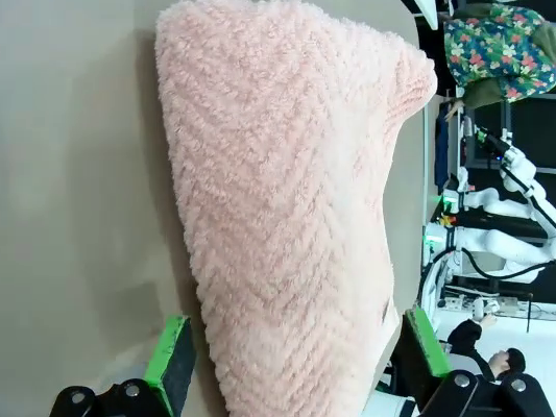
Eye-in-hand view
Of the point at (107, 154) and the point at (21, 337), the shallower in depth is the point at (21, 337).
Relative to the camera, the point at (248, 284) sits at a depth of 0.140 metres.
From the camera's viewpoint, the closer of the point at (295, 51) and the point at (215, 283) is the point at (295, 51).
The distance of the point at (215, 283) from the point at (107, 154) is about 0.064 metres.
